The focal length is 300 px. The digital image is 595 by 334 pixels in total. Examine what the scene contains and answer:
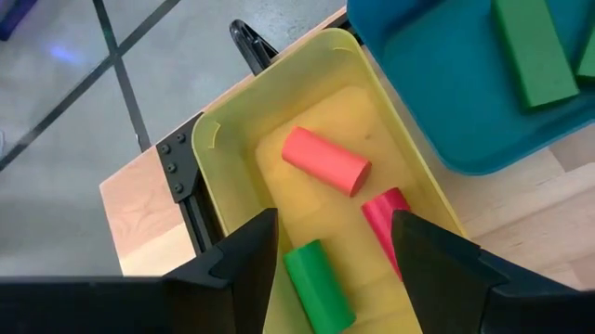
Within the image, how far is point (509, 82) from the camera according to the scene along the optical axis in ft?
0.628

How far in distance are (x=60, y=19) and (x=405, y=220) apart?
8.448 ft

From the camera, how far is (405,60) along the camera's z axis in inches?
8.58

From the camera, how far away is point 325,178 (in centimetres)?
21.4

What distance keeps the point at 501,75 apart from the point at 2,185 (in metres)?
2.840

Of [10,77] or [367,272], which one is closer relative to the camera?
[367,272]

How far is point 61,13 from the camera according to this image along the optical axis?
1.898 metres

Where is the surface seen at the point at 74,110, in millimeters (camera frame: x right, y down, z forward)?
(-1321, -346, 1744)

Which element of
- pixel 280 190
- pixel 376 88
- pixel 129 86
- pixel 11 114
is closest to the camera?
pixel 376 88

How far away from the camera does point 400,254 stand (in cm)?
9.6

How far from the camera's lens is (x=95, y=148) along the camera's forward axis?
1.629 meters

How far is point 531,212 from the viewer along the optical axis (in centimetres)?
18.5

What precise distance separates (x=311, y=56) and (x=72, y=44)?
2258 mm

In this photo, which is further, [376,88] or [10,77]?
[10,77]

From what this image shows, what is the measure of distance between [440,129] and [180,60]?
1461 millimetres

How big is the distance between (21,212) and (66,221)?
49.8 cm

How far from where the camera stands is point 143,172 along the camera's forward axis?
316 millimetres

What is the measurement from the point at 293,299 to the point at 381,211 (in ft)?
0.293

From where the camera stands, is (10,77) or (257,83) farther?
(10,77)

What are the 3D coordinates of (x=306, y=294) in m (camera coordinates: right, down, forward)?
(0.004, 0.085, 0.204)

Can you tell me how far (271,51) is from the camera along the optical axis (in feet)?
0.882

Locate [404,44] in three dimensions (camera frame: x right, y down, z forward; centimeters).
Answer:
(7.7, -9.2, 21.9)

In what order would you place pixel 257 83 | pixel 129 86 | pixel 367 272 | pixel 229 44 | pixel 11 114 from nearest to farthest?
pixel 257 83, pixel 367 272, pixel 229 44, pixel 129 86, pixel 11 114
